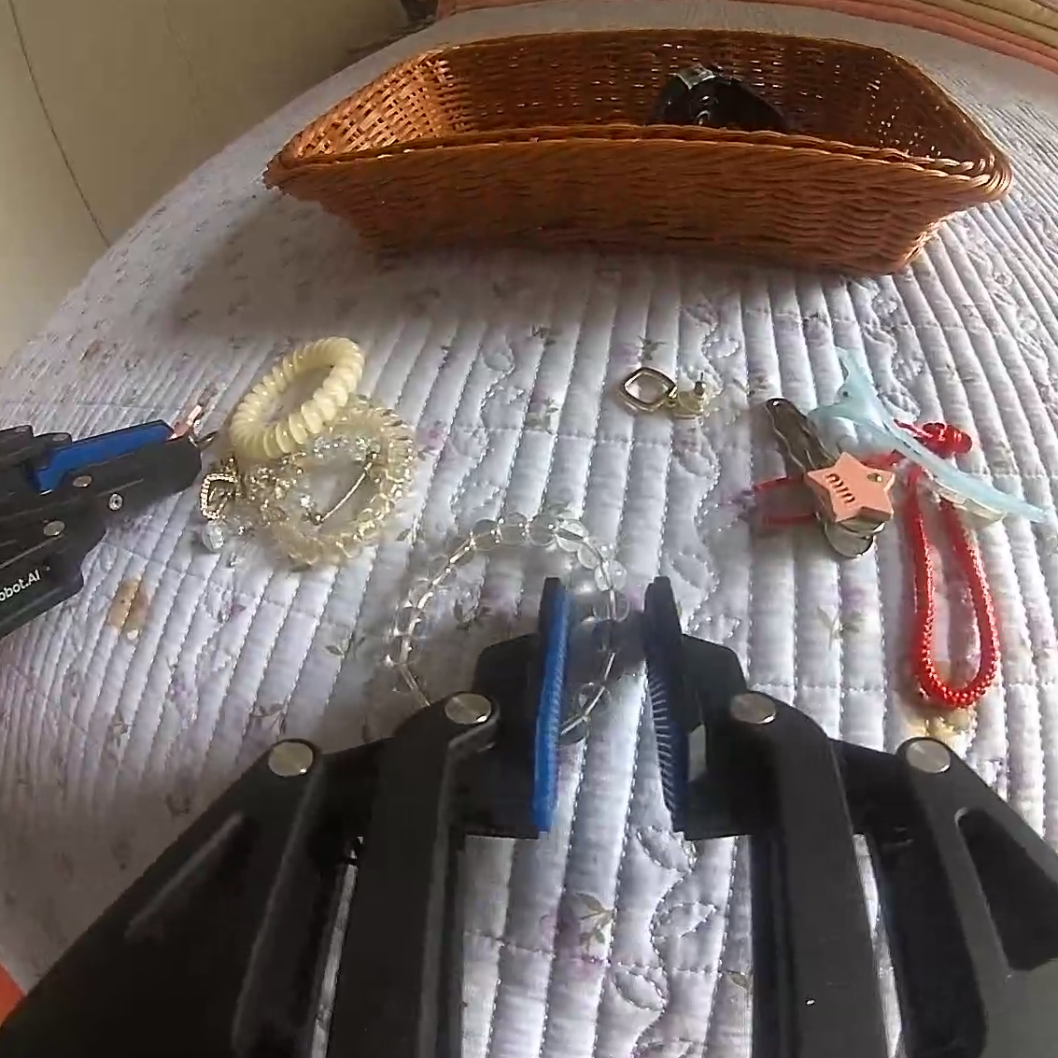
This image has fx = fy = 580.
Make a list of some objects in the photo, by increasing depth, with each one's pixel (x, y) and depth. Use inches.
1. clear bead bracelet: [547, 532]; 5.7 in
2. clear bead bracelet: [280, 498]; 6.0 in
3. brown wicker basket: [534, 141]; 6.1 in
4. light blue hair clip: [857, 422]; 6.1 in
5. cream spiral hair tie: [255, 435]; 6.4 in

